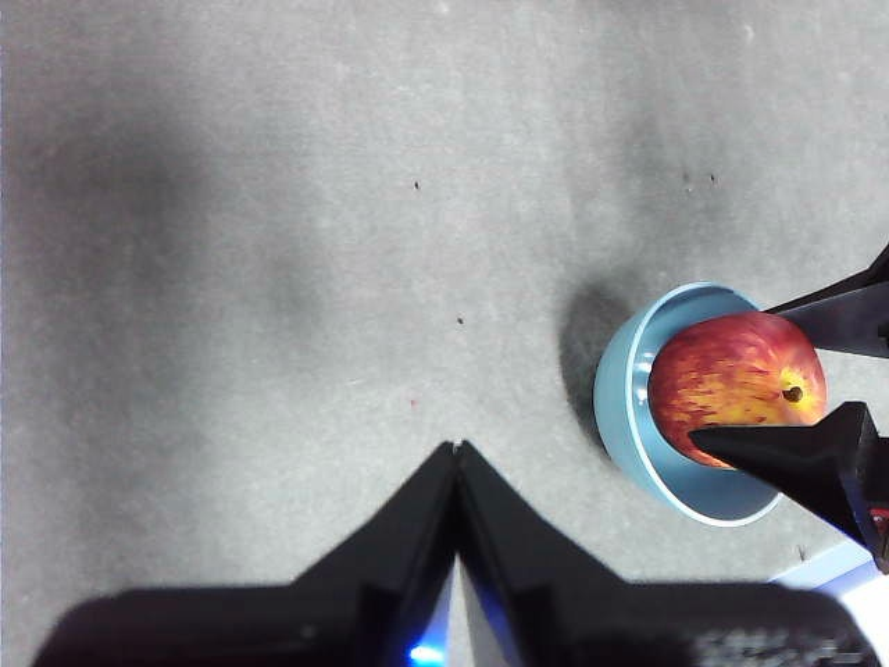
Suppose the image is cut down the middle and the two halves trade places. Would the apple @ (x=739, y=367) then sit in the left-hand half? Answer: yes
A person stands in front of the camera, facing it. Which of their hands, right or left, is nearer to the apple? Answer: left
